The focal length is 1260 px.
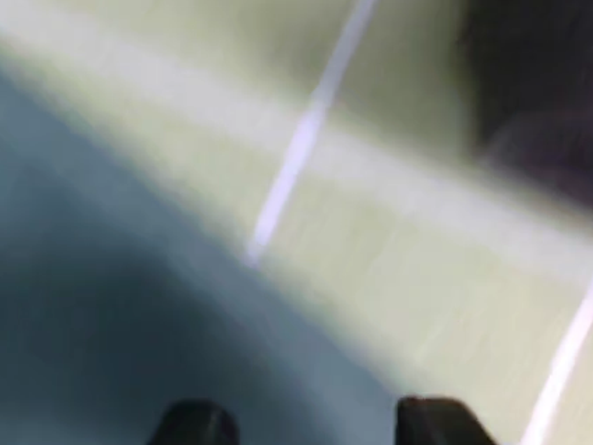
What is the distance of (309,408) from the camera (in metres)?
0.165

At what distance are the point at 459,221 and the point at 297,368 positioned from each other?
31 millimetres

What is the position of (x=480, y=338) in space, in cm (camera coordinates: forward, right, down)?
(17.5, 2.5, 1.6)

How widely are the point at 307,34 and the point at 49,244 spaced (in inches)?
1.74

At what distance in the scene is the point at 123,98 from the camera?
16.3 centimetres

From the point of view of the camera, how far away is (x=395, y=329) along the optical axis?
172 millimetres

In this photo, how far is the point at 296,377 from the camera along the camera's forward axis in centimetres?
16.5

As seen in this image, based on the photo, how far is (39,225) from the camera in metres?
0.154

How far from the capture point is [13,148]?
15.4 centimetres

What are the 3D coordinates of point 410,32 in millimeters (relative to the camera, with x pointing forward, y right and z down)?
(170, 15, -26)

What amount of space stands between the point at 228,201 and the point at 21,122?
0.029 meters

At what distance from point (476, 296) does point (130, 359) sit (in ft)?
0.160

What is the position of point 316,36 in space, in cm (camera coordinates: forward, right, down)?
(16.7, 0.3, -2.5)

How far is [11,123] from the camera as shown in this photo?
0.155 meters

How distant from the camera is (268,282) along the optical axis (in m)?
0.168

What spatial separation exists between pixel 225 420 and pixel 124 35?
0.068 meters

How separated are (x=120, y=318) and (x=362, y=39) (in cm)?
4.9

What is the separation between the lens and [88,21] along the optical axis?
162 mm
